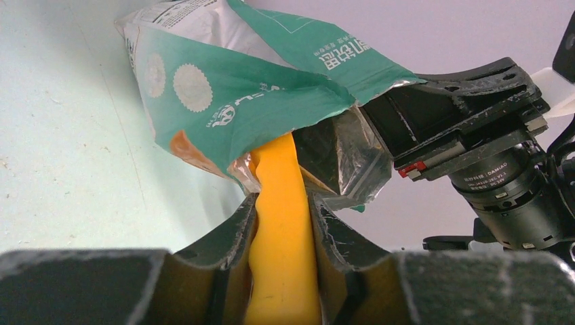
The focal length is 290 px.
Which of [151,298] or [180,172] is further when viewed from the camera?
[180,172]

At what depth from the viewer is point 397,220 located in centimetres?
78.4

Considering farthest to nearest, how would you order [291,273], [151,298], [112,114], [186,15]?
1. [112,114]
2. [186,15]
3. [291,273]
4. [151,298]

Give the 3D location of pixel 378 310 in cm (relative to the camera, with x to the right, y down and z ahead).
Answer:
(1.4, 2.3, 4.5)

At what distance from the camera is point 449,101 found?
20.5 cm

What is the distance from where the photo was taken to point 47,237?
0.948 ft

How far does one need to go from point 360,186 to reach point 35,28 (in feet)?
1.212

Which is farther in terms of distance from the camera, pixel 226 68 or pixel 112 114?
pixel 112 114

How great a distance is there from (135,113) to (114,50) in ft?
0.280

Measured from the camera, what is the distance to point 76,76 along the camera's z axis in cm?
33.6

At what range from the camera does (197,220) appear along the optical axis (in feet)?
1.585

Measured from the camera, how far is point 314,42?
224 mm

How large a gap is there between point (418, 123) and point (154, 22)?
23.8 cm

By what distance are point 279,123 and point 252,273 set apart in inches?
3.96

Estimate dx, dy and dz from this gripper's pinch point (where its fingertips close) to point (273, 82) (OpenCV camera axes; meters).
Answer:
(-0.010, -0.078, 0.065)

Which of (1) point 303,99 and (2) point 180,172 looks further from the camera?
(2) point 180,172

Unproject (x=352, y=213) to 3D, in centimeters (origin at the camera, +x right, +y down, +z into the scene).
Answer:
(17.9, 14.4, 82.8)

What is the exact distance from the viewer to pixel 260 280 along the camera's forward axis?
90 mm

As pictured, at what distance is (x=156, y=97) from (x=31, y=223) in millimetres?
182

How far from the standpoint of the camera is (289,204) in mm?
119

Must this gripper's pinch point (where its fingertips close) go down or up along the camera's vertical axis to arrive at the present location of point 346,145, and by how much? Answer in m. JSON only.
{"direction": "up", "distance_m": 0.032}

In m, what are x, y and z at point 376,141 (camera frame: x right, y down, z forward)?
(0.070, -0.017, 0.235)

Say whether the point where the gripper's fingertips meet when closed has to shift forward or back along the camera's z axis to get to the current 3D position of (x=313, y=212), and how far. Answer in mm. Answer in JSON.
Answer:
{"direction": "back", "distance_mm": 33}

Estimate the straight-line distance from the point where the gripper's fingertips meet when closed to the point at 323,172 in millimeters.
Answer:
84

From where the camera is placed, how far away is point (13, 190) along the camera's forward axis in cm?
27.1

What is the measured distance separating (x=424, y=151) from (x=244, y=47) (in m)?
0.159

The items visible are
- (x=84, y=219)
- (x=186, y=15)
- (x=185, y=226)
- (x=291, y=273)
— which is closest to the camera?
(x=291, y=273)
